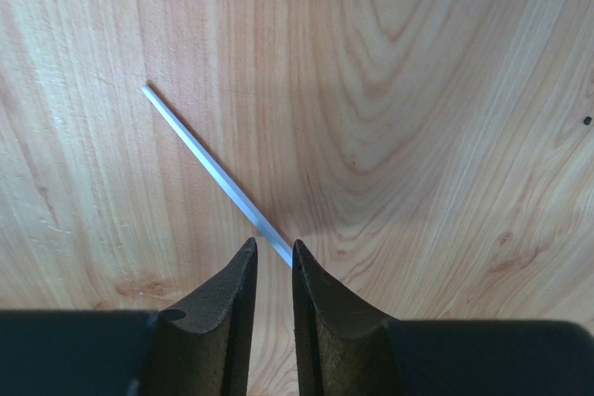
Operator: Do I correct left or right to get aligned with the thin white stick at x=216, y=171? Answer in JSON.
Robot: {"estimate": "left"}
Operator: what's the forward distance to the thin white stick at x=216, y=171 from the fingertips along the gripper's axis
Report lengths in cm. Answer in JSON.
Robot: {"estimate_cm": 1.3}
